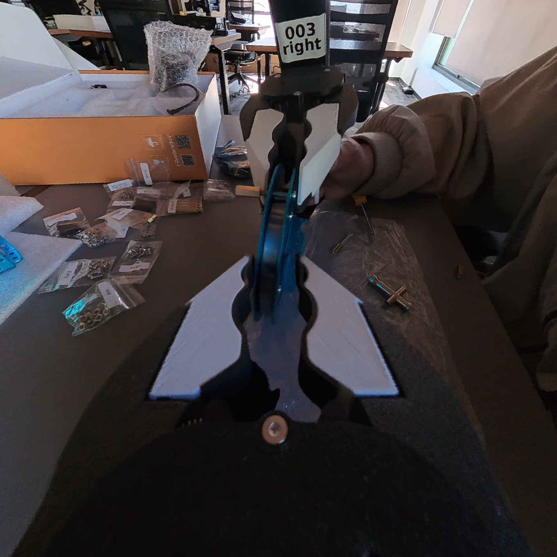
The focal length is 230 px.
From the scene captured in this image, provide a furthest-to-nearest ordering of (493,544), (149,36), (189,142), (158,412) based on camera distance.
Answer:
1. (149,36)
2. (189,142)
3. (158,412)
4. (493,544)

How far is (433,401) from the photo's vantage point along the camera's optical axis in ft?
0.199

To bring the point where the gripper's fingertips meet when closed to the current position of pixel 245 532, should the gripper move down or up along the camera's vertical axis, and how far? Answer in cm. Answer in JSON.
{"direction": "down", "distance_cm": 5.6}

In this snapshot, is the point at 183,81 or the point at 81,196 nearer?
the point at 81,196

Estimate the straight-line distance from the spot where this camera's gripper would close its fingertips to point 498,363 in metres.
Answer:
0.203

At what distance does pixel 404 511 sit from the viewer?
41 mm

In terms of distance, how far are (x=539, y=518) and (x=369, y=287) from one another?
175 mm

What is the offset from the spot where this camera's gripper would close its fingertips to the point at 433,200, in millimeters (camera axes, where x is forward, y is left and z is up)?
(203, -235, 104)

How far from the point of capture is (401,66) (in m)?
4.362

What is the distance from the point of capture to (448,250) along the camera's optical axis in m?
0.282

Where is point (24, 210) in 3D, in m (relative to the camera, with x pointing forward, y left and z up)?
(0.280, 0.305, 0.081)

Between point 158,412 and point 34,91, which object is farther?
point 34,91

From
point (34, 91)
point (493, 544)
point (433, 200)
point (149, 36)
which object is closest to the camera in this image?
point (493, 544)

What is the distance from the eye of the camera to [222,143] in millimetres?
473

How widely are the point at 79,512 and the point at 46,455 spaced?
0.165 meters

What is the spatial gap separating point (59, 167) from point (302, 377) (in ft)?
1.478

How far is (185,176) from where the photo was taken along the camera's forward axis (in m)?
0.359

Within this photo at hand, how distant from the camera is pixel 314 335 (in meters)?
0.080

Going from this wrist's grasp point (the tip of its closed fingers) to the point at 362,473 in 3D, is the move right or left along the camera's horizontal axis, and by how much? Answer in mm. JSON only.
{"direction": "right", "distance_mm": 16}

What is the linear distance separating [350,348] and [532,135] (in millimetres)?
390

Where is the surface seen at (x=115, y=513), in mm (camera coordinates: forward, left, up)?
(40, 28, -41)

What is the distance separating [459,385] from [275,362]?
0.142m

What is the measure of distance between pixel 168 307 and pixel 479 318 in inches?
11.45

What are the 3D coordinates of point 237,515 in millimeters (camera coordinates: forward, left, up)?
(40, 7, -41)

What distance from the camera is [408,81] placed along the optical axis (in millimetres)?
4258

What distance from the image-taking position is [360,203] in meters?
0.335

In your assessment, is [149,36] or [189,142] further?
[149,36]
